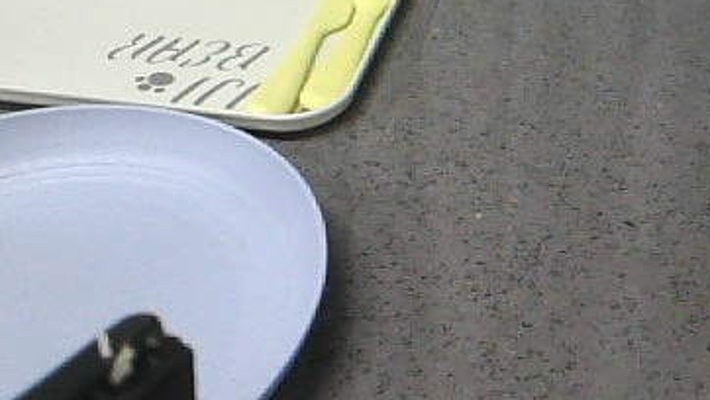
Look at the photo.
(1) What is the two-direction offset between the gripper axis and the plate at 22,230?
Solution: 19.9 centimeters to the left / 12.1 centimeters down.
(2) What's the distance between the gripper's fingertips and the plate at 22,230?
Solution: 35.5 centimeters.
